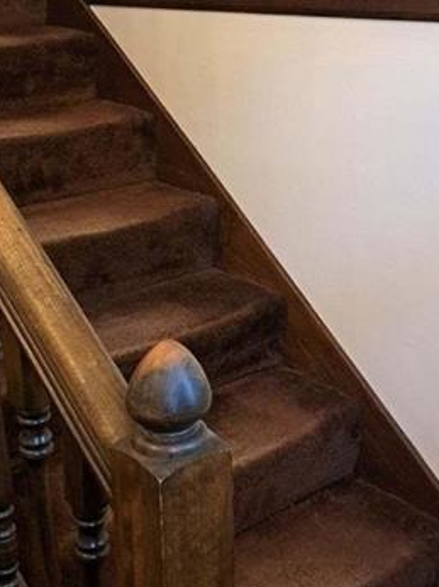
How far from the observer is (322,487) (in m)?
1.93

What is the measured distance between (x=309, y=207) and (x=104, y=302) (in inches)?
20.3

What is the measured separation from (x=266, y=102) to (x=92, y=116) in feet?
1.75

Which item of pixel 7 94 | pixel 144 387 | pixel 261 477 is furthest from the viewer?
pixel 7 94

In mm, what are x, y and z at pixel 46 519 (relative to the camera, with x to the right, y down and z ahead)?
(-214, 279, 1107)

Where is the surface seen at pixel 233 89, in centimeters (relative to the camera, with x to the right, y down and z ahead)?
(3, -49, 200)

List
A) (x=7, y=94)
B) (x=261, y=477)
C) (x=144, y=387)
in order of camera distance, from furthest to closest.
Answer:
(x=7, y=94) > (x=261, y=477) > (x=144, y=387)

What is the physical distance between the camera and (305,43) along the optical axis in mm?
1793

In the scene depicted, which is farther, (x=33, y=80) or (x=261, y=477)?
(x=33, y=80)

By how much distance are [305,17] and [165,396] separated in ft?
3.95

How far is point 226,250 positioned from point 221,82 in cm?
42

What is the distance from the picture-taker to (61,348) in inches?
36.0

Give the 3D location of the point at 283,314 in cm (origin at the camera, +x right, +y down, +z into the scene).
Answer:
(15, 5, 204)

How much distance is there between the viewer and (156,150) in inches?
88.6

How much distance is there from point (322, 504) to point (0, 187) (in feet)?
3.80

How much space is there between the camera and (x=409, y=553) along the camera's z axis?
1.77 m

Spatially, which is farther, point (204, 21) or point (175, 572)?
point (204, 21)

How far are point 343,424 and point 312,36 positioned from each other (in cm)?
84

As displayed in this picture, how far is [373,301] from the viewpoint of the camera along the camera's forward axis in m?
1.83

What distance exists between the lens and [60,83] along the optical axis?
2.30 m

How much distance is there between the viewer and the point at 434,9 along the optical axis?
5.01 feet

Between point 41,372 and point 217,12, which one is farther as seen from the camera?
point 217,12

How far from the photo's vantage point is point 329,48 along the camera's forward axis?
1748 mm
